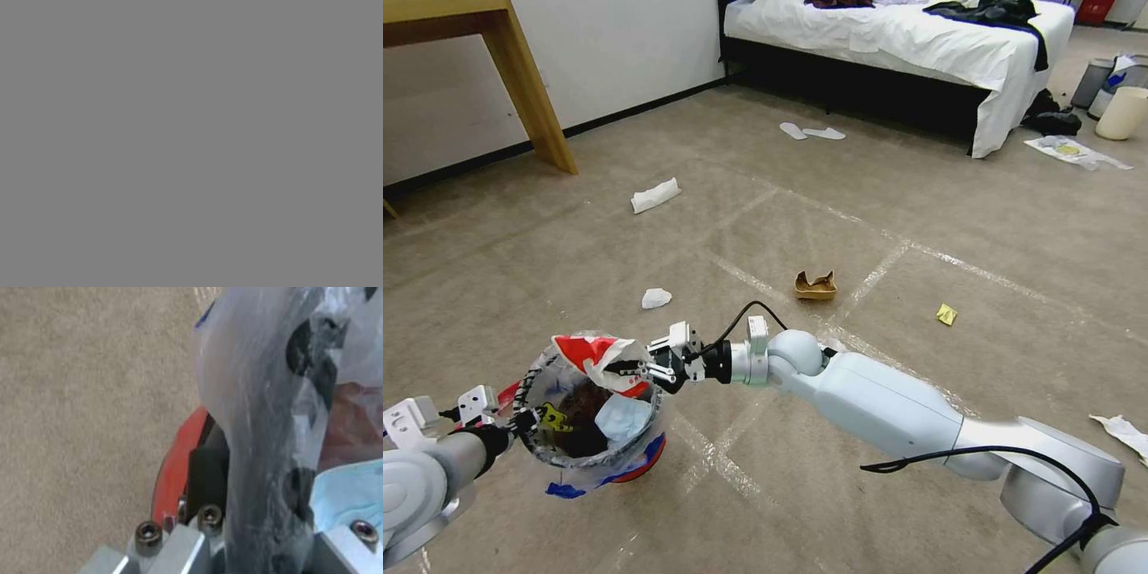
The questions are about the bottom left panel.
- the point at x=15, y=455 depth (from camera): 386 millimetres
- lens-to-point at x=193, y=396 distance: 471 millimetres
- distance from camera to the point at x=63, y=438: 405 millimetres
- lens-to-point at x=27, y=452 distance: 390 millimetres
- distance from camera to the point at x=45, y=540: 376 millimetres
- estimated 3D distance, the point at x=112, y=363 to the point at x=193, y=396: 124 millimetres
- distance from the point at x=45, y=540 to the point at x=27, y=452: 85 millimetres
